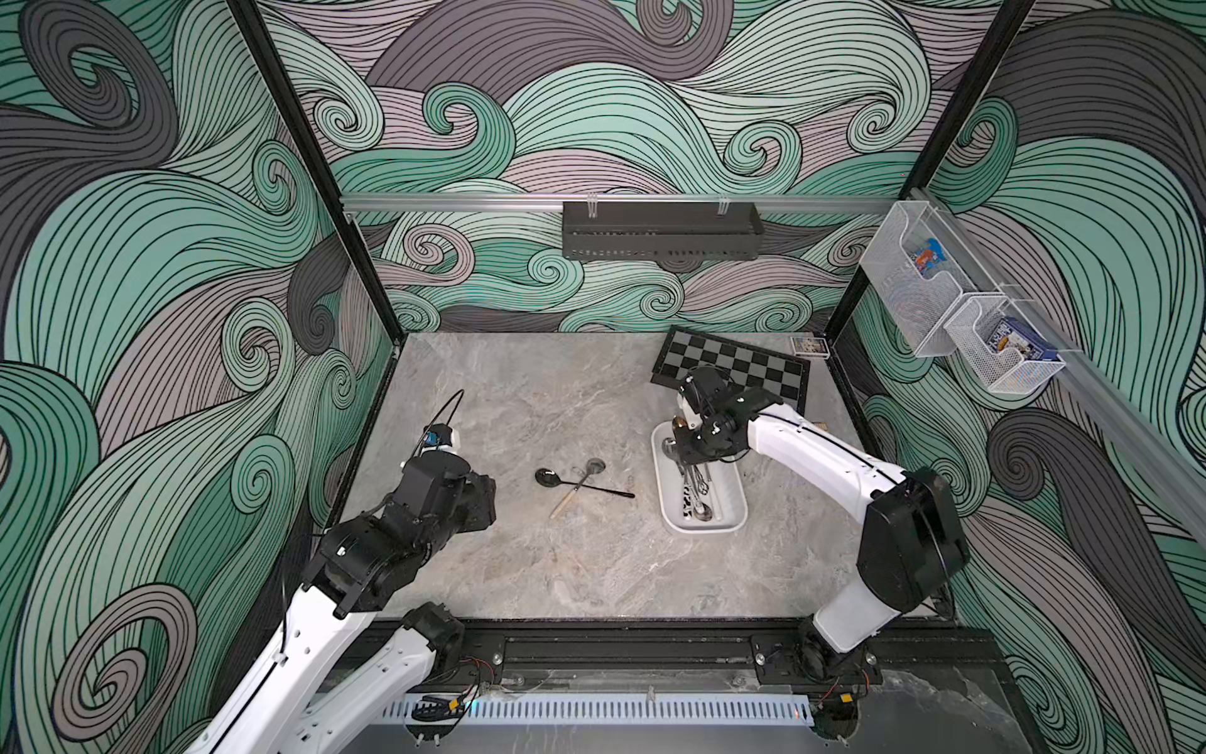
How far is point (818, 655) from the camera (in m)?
0.65
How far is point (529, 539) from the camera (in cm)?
88.4
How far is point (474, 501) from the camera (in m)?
0.60
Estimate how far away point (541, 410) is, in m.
1.08
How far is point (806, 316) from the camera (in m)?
1.25
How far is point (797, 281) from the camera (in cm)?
116.6
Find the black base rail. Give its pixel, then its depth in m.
(464, 658), 0.741 m
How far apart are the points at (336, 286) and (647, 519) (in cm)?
83.3
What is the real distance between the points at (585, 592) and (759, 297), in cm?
83.1
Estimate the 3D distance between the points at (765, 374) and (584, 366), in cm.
44.7
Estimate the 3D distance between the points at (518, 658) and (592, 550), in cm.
21.4
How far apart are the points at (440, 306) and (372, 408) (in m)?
0.31
